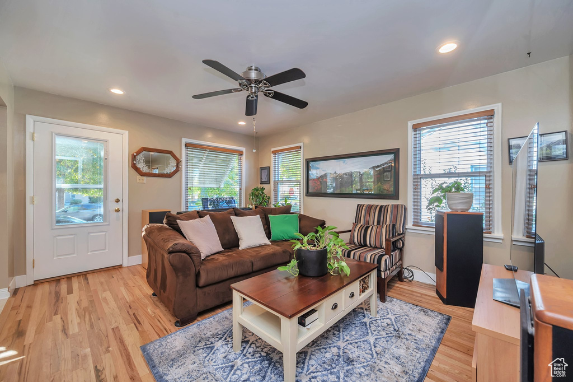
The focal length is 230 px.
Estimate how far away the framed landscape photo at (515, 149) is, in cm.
239.5
